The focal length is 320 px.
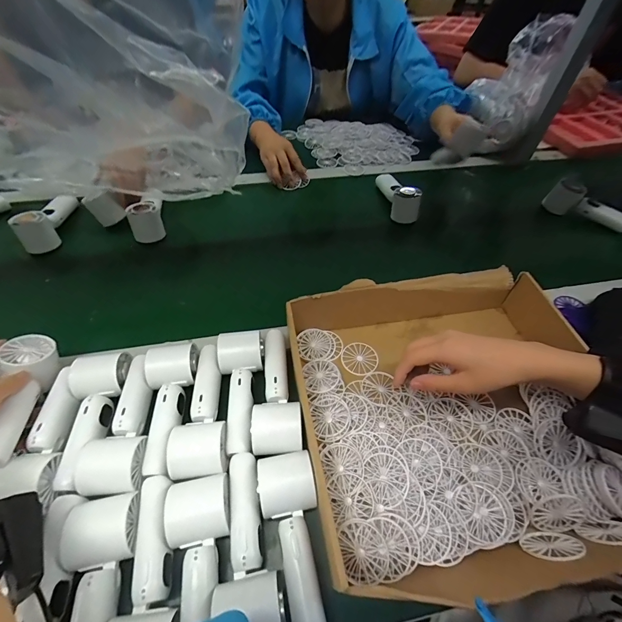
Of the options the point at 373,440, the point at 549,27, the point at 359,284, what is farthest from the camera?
the point at 549,27

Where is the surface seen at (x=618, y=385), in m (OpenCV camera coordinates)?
(0.294, 0.071, 0.306)

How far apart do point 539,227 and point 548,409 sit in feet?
1.63

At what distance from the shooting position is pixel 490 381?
0.33m

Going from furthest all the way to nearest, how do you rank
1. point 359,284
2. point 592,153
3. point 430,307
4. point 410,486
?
point 592,153, point 430,307, point 359,284, point 410,486

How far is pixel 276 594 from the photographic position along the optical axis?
0.27 metres

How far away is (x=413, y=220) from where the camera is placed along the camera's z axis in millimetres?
650

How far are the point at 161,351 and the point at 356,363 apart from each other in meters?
0.26

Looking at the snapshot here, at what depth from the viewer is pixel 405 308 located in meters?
0.47

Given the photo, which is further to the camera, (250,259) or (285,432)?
(250,259)

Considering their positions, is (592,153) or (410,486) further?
(592,153)

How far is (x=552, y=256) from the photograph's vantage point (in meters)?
0.74

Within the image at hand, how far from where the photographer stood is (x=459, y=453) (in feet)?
1.16

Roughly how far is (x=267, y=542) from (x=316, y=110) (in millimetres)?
1019

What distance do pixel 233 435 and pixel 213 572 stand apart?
0.12 m

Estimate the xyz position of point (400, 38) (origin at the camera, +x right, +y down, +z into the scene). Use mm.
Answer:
(222, -676, 795)

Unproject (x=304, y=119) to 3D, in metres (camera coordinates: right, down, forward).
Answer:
(-0.018, -0.567, 0.947)

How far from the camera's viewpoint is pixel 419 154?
0.83 m

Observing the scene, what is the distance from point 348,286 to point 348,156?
20.42 inches

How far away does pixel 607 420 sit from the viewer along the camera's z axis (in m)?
0.29

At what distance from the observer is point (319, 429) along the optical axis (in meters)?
0.37

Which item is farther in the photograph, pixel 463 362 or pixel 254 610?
pixel 463 362

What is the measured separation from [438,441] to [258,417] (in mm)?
206
